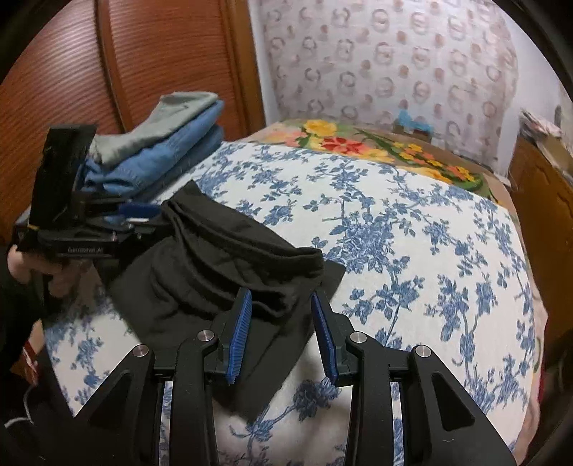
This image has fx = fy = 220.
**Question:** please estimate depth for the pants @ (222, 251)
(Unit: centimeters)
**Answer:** 16.9 cm

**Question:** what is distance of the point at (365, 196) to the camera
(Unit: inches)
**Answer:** 9.5 in

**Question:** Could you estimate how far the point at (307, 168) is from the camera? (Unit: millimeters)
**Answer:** 300 mm

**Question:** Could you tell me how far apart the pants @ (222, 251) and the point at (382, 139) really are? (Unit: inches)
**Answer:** 47.1 in

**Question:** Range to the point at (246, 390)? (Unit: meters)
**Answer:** 0.106 m

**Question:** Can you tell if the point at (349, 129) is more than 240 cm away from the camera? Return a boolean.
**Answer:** False

